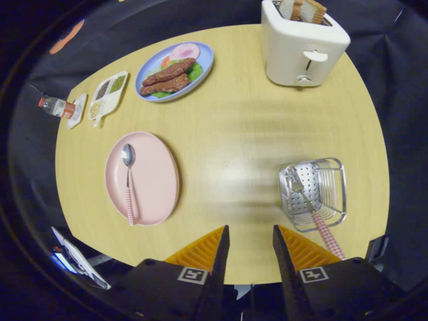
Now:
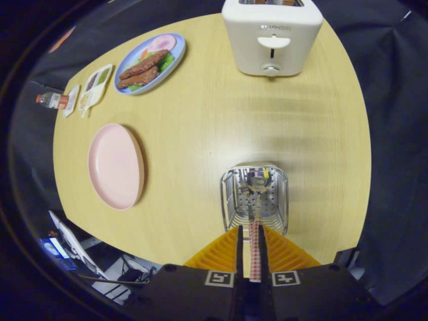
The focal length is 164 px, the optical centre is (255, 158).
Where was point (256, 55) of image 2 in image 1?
[294, 67]
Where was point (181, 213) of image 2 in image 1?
[221, 222]
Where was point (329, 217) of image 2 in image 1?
[360, 209]
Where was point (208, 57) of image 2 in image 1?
[237, 69]
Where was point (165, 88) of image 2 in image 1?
[196, 96]
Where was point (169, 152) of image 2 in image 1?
[206, 160]
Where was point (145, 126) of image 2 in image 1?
[176, 134]
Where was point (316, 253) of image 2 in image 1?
[351, 245]
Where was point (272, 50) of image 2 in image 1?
[309, 63]
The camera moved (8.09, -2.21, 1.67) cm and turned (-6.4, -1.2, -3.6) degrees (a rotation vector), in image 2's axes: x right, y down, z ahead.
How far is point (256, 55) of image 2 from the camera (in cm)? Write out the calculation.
Match in image 1: (294, 67)
Lens distortion: too large to triangulate
Estimated depth ≈ 19.2 cm
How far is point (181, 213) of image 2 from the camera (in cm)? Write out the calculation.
Match in image 1: (221, 222)
Lens distortion: too large to triangulate
Estimated depth ≈ 28.6 cm
